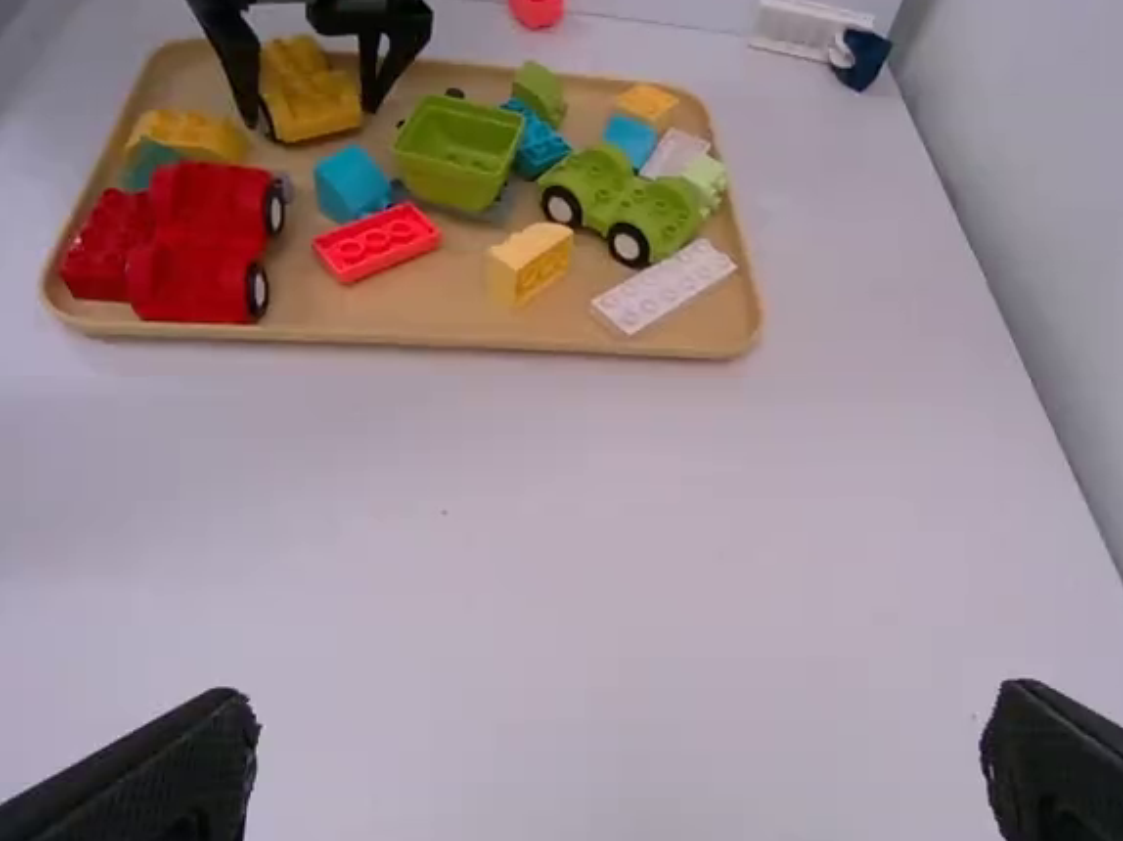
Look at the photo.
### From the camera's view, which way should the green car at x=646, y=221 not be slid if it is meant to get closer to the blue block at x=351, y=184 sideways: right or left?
right

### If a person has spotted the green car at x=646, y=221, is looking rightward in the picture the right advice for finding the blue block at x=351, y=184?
no

